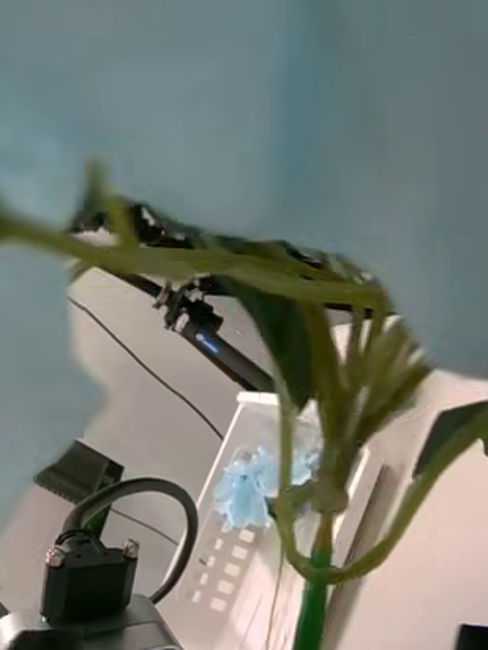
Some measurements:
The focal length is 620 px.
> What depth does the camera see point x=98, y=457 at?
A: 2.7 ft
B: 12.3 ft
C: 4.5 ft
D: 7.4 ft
D
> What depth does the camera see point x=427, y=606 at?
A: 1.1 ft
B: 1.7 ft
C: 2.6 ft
B
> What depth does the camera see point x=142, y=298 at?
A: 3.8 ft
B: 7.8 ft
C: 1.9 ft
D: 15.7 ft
B
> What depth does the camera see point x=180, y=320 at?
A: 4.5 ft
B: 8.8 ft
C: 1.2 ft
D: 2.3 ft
A
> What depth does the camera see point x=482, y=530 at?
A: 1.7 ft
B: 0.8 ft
A
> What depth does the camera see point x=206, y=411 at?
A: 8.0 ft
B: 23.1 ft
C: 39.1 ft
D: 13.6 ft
A
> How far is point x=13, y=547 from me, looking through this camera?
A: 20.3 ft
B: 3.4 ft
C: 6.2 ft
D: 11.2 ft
C
